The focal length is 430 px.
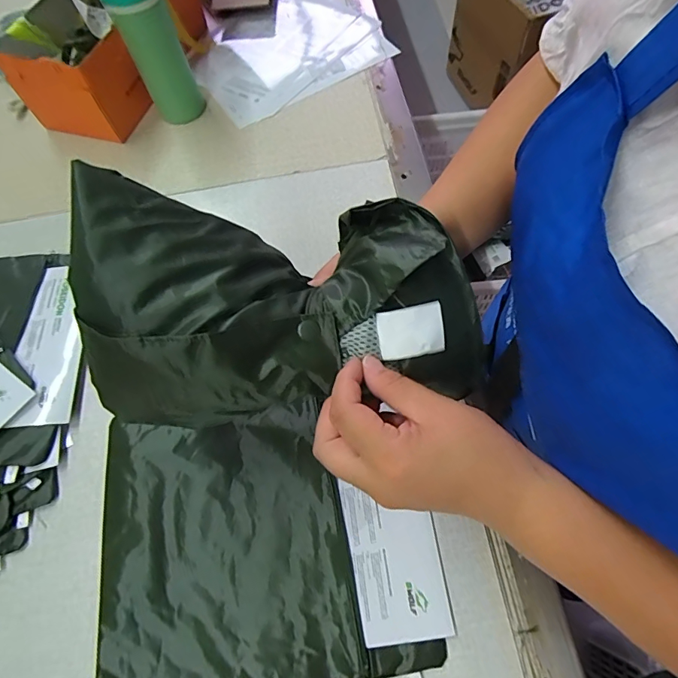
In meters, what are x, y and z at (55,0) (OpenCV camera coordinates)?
(-0.401, -0.480, 0.609)

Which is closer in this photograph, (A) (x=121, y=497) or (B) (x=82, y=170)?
(B) (x=82, y=170)

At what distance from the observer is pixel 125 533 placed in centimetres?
40.8

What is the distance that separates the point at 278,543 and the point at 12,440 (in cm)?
29.3

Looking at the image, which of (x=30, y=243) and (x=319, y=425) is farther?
(x=30, y=243)

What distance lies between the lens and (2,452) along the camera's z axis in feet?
1.424

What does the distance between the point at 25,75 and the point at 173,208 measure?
50.2cm

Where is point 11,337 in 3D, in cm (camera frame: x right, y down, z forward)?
(-37.4, -0.1, 49.1)

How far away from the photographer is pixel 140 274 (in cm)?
24.9

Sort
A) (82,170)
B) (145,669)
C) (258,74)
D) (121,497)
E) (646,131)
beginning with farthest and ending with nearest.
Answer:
(258,74) → (121,497) → (145,669) → (82,170) → (646,131)

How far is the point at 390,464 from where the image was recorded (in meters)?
0.219

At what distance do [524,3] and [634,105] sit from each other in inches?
87.22

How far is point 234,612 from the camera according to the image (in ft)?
1.252

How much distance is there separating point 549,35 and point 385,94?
0.393m

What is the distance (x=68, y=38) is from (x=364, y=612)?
2.771 ft

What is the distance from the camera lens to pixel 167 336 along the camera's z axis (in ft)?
0.805

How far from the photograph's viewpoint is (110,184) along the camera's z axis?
0.253 meters

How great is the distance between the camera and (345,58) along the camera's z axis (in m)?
0.709

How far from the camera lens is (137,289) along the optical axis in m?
0.248

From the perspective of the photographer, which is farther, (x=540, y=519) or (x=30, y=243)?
(x=30, y=243)

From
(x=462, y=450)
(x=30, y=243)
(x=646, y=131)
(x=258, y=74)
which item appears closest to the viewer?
(x=646, y=131)

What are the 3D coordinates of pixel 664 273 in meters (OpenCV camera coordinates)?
(0.124, -0.025, 0.164)

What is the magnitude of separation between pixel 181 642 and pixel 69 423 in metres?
0.243
